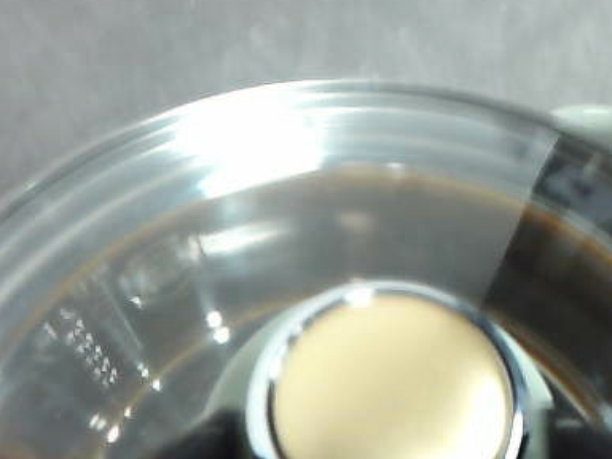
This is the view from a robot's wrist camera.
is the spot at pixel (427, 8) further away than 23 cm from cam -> yes
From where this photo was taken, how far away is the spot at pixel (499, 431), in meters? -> 0.115
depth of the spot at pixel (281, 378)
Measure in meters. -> 0.123
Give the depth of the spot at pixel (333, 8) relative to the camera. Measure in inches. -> 17.5
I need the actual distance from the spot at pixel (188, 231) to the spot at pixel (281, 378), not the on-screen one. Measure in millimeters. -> 105
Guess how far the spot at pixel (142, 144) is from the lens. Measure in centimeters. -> 21.4
